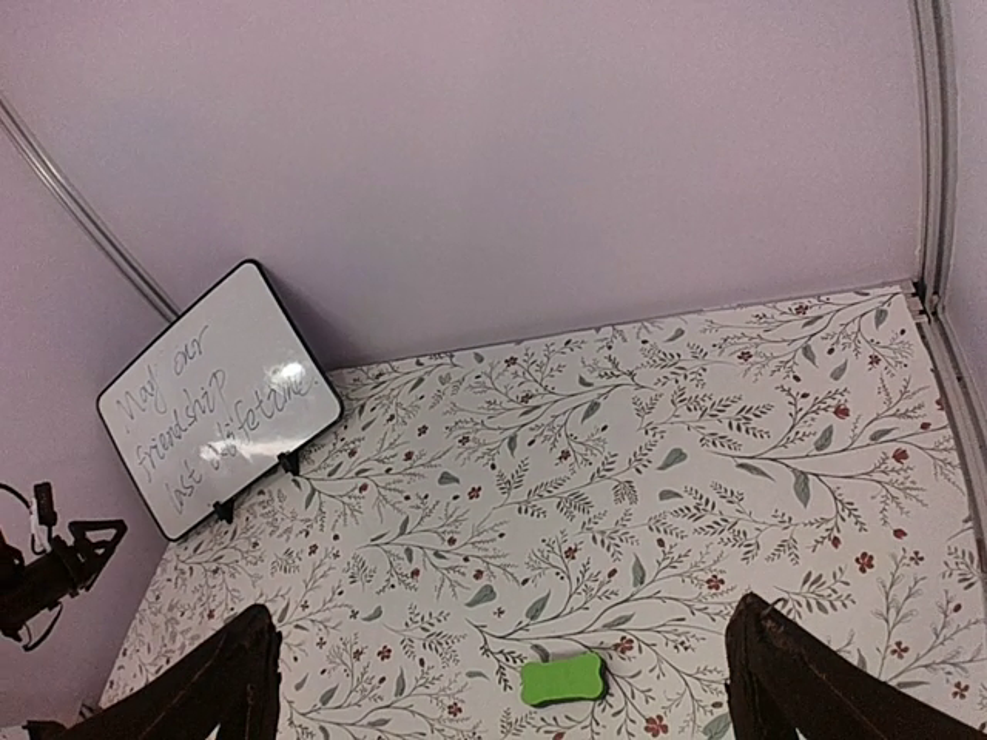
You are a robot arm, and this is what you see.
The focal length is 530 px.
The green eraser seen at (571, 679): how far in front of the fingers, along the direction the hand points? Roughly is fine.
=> Roughly 16 centimetres ahead of the tips.
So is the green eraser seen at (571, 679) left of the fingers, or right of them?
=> Going by the photo, right.
